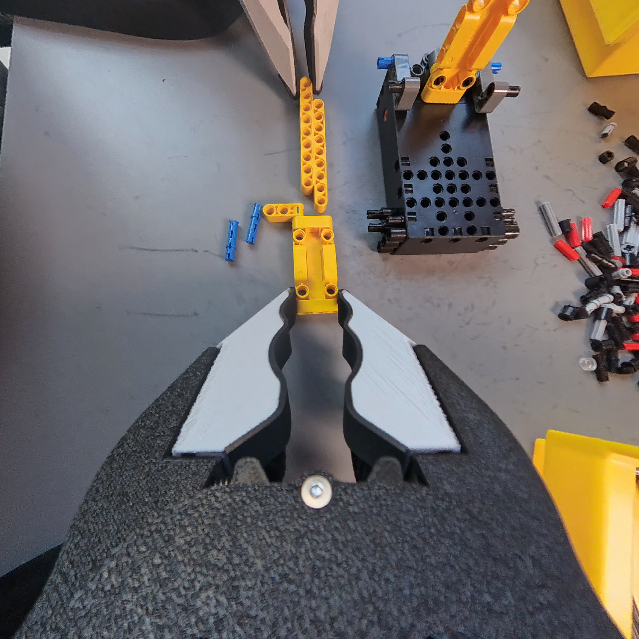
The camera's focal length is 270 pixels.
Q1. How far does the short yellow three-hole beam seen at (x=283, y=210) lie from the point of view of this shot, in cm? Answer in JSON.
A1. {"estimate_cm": 15.8}

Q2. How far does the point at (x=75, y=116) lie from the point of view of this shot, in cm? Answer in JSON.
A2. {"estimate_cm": 15.8}

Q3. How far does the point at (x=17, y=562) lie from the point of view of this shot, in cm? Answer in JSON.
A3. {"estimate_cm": 12.4}

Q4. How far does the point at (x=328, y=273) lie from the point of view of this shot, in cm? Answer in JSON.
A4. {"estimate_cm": 15.1}

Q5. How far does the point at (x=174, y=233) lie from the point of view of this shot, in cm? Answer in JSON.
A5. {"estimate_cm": 15.4}

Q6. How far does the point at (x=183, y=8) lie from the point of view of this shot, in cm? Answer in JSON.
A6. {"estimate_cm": 16.0}

